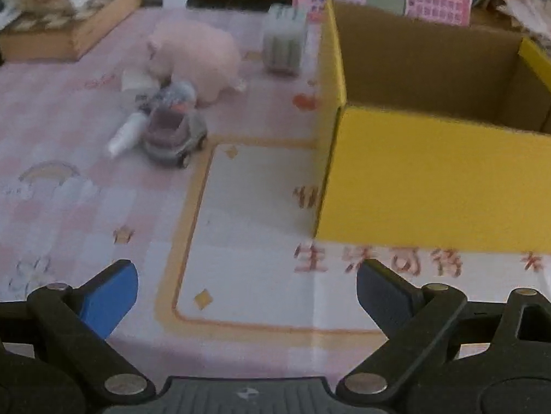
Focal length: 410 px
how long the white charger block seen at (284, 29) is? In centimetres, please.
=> 8.1 cm
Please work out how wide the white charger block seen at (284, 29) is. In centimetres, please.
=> 5.0 cm
